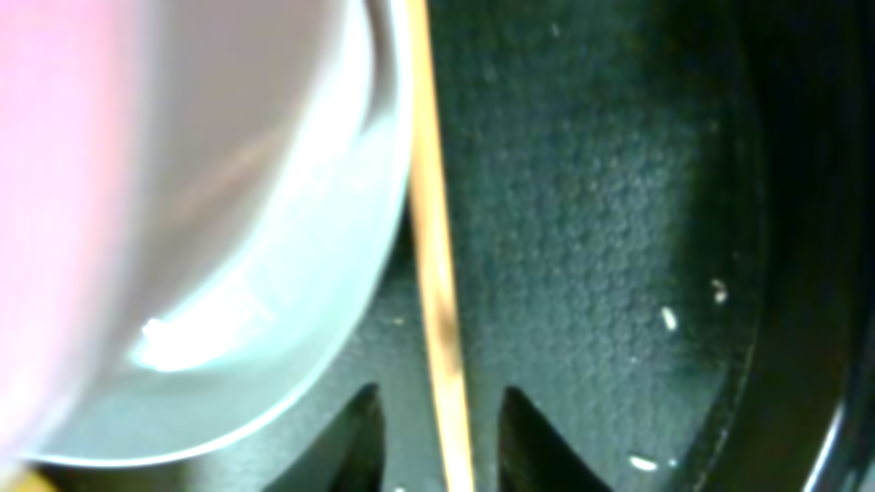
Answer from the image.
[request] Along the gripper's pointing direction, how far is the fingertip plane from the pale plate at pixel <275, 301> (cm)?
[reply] 2.4 centimetres
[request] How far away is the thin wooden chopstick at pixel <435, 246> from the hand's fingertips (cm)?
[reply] 3.5 centimetres
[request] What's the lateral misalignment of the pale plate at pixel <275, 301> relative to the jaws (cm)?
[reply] left: 4.0 centimetres
